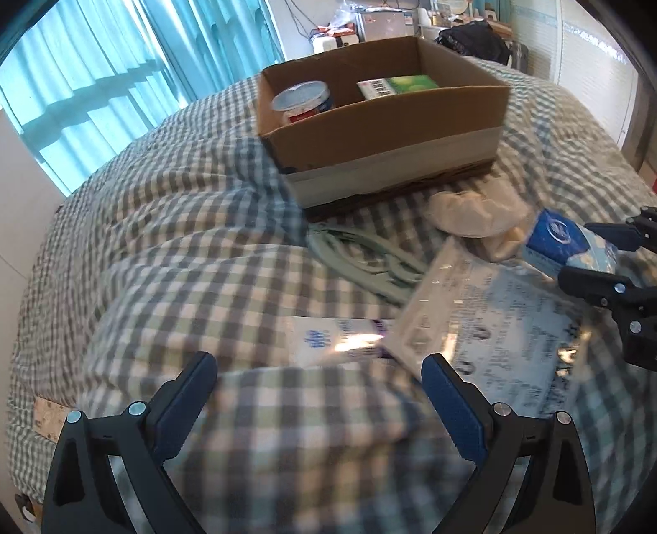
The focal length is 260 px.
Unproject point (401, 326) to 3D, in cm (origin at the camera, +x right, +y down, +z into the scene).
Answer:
(4.4, 3.5, 14.7)

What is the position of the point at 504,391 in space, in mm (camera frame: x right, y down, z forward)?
(104, 70, 110)

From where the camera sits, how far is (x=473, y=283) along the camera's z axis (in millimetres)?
167

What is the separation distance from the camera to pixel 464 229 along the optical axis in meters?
0.180

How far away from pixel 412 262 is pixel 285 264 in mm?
103

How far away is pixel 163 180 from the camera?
0.265 metres

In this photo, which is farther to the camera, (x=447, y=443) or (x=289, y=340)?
(x=289, y=340)

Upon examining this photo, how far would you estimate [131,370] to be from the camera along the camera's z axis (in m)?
0.099

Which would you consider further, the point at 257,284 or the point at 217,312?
the point at 257,284

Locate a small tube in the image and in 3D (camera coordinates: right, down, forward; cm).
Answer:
(341, 339), at (0.7, 4.0, 13.9)

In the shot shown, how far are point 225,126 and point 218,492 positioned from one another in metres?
0.485

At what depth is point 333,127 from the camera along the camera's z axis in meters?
0.162

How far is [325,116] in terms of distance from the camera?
154 millimetres

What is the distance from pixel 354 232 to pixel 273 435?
0.180 metres

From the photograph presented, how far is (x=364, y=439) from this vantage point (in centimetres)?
9.0

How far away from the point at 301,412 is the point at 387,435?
40mm

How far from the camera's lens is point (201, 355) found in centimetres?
9.5

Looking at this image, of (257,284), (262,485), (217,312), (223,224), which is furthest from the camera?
(223,224)
